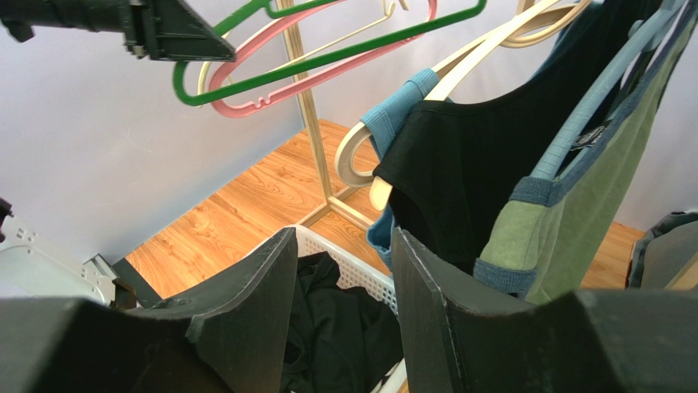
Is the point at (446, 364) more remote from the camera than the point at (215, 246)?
No.
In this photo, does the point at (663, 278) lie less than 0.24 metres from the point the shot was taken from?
No.
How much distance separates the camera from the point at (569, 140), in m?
0.216
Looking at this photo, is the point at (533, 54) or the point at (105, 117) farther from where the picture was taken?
point at (105, 117)
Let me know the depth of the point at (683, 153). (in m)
0.586
